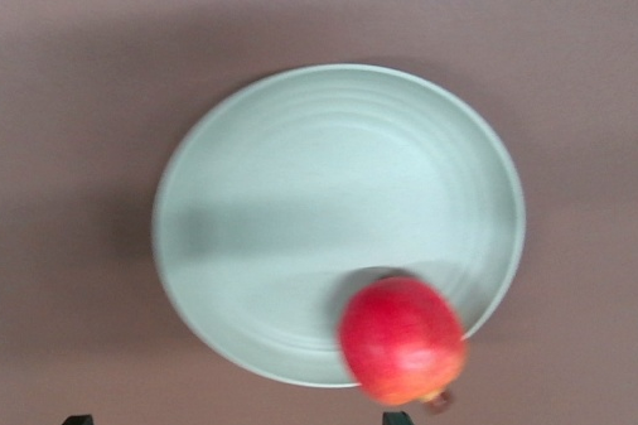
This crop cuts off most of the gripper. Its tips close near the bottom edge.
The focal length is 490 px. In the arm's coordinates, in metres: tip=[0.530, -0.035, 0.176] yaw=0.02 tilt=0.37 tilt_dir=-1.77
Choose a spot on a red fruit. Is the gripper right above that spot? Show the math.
Red fruit: at (402, 339)
Spot straight below the gripper: (273, 215)
Error right in the image ≈ 0.079 m
Error up in the image ≈ -0.053 m
Image right, in the arm's axes = (cos(yaw), sin(yaw)) = (cos(0.02), sin(0.02)) = (1.000, 0.020)
Image up, in the arm's axes = (-sin(yaw), cos(yaw)) = (-0.020, 1.000)
Move = error right × image right + error up × image up = 0.079 × (1.000, 0.020) + (-0.053) × (-0.020, 1.000) = (0.080, -0.051) m
Target = tip + move = (0.530, -0.035) + (0.080, -0.051) = (0.610, -0.086) m
Length of the move = √(0.080² + (-0.051)²) = 0.095 m
Lined up (within 0.02 m)? 0.095 ≥ 0.02, so no
